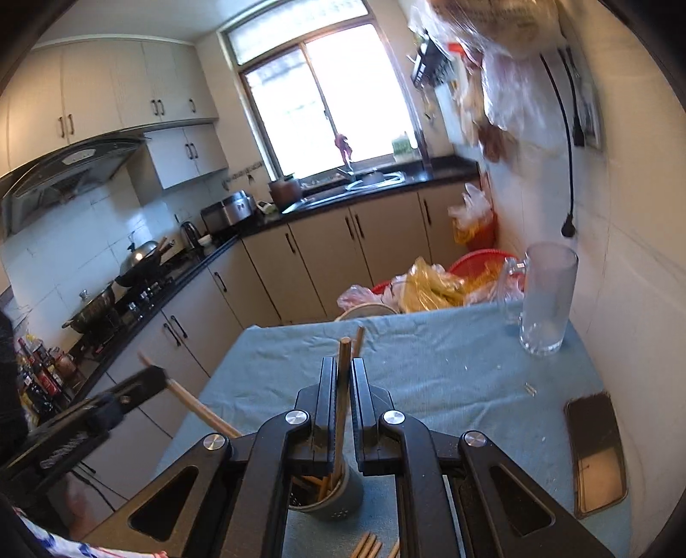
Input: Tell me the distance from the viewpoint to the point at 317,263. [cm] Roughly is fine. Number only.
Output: 156
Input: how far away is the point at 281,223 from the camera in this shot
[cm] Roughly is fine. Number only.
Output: 145
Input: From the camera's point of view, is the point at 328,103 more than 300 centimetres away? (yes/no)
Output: no
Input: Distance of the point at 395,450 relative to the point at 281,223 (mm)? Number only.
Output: 1500
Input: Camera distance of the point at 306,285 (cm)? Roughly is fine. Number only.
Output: 167
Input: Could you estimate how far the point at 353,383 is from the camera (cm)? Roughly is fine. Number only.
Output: 10
